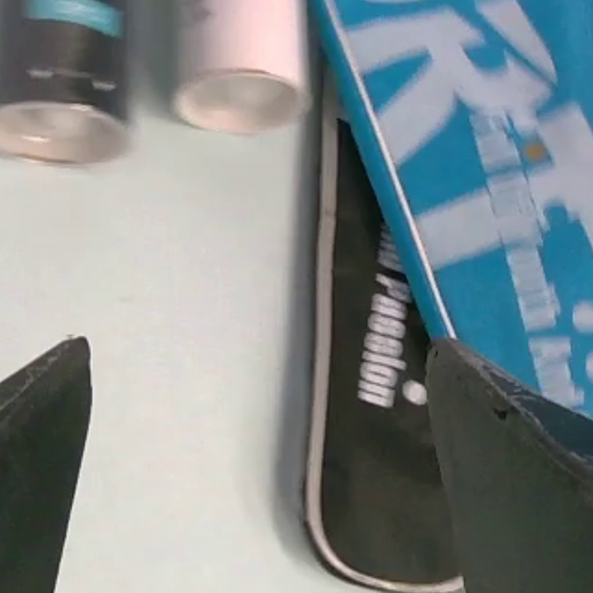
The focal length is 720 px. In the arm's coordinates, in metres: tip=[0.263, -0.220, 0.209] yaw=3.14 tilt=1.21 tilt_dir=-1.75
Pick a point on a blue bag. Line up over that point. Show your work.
Blue bag: at (521, 137)
Spot straight below the gripper: (76, 419)
Gap right in the image ≈ 0.201 m
Gap up in the image ≈ 0.142 m
Image right, in the arm's axes = (cos(yaw), sin(yaw)) = (cos(3.14), sin(3.14)) = (-1.000, 0.002)
Image up, in the arm's axes = (-sin(yaw), cos(yaw)) = (-0.002, -1.000)
Move = gap right × image right + gap up × image up = 0.201 × (-1.000, 0.002) + 0.142 × (-0.002, -1.000) = (-0.201, -0.142) m
Target = tip + move = (0.263, -0.220) + (-0.201, -0.142) = (0.062, -0.362) m
Length of the move = √((-0.201)² + (-0.142)²) = 0.246 m
Lined up before the move (within 0.02 m)? 0.246 ≥ 0.02, so no
